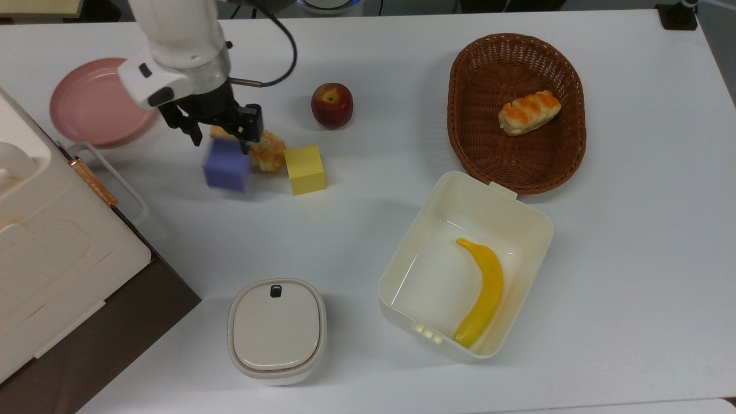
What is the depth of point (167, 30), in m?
0.53
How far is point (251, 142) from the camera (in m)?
0.79
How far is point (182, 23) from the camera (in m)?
0.53
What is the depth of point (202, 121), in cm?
73.1
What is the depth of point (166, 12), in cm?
51.2
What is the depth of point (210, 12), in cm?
54.9
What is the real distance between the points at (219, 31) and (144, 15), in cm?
9.0
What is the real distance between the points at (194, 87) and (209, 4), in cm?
10.9
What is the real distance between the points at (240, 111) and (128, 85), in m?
0.15
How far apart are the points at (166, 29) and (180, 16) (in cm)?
2.3
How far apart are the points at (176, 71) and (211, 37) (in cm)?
5.7
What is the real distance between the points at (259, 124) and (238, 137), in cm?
4.3
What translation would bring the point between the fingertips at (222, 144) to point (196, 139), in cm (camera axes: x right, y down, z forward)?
-3.5, -0.6, -1.8
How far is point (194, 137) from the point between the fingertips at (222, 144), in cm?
4.6
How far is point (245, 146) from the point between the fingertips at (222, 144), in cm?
4.9
